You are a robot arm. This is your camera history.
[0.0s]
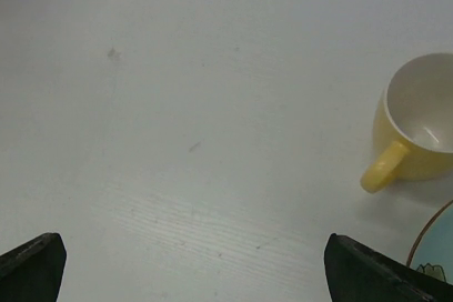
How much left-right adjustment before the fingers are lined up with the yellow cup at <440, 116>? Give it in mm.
It comes to 197 mm right.
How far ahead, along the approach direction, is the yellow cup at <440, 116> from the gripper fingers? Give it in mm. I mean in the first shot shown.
Roughly 185 mm ahead of the tips.
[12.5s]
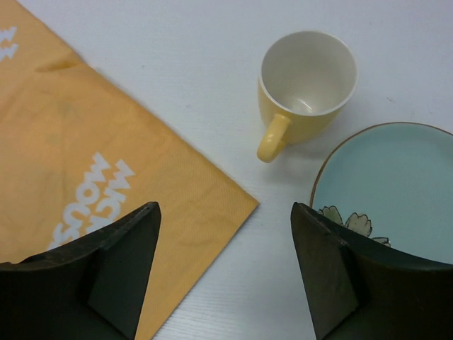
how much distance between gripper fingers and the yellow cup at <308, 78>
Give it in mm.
approx 174 mm
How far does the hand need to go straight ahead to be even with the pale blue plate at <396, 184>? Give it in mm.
Around 94 mm forward.
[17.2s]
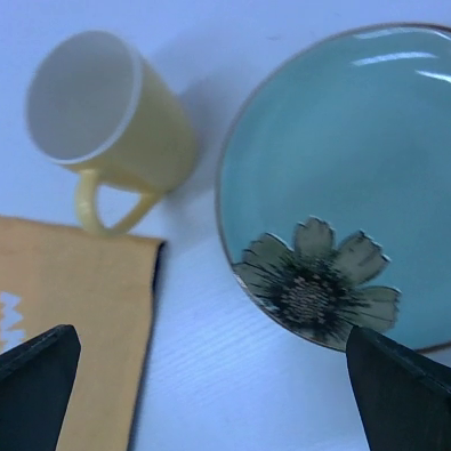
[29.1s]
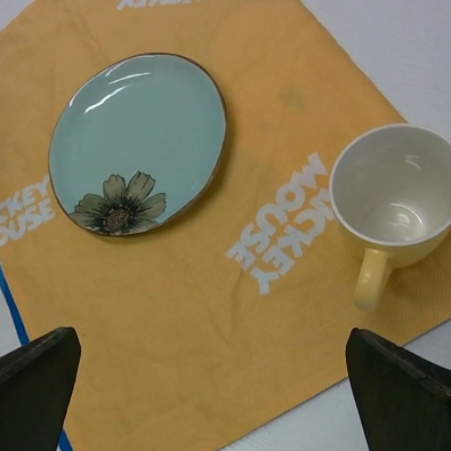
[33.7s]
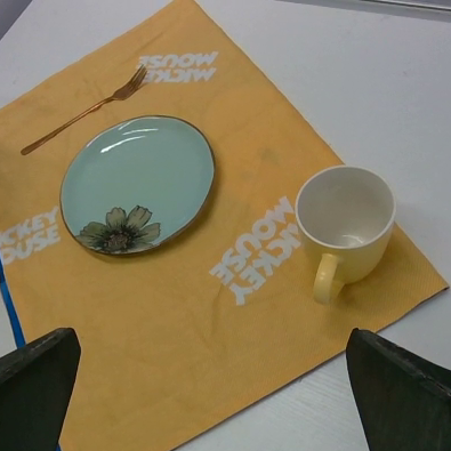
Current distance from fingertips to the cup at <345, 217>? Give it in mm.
The fingertips are 319 mm from the cup at <345, 217>.
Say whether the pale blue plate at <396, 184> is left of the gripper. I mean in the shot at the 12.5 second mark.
nope
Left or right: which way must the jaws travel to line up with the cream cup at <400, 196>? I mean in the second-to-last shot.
Looks like right.
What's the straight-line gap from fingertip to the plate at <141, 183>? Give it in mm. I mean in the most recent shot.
Roughly 428 mm.
